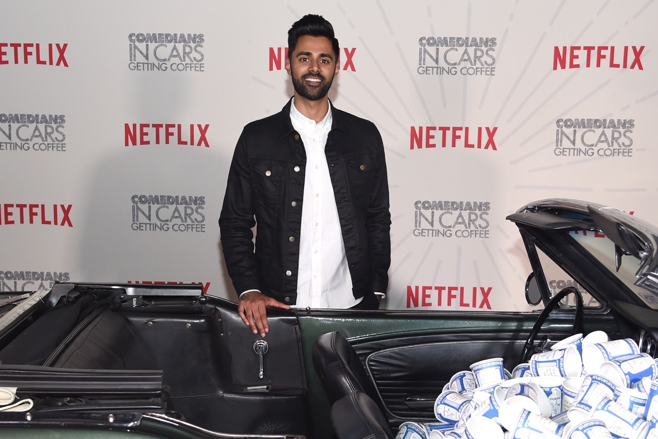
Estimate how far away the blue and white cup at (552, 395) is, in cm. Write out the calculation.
Edge pixels: (549, 376), (549, 416)
Real size ≈ 9.3 cm
Apparent size = 416 − 376 = 40 px
Focal length ≈ 600 px
Depth = focal length × real size ÷ apparent size = 600 × 9.3 ÷ 40 = 139.5 cm
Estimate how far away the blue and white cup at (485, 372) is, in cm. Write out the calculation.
Edge pixels: (471, 370), (503, 359)
Real size ≈ 8.6 cm
Apparent size = √((503 − 471)² + (370 − 359)²) = 34 px
Depth = focal length × real size ÷ apparent size = 600 × 8.6 ÷ 34 = 151.8 cm
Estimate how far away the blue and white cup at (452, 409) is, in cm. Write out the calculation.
Edge pixels: (456, 391), (443, 422)
Real size ≈ 8.3 cm
Apparent size = √((456 − 443)² + (422 − 391)²) = 34 px
Depth = focal length × real size ÷ apparent size = 600 × 8.3 ÷ 34 = 146.5 cm
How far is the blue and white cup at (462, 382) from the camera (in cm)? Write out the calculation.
Edge pixels: (448, 383), (476, 383)
Real size ≈ 7.7 cm
Apparent size = 476 − 448 = 28 px
Depth = focal length × real size ÷ apparent size = 600 × 7.7 ÷ 28 = 165.0 cm
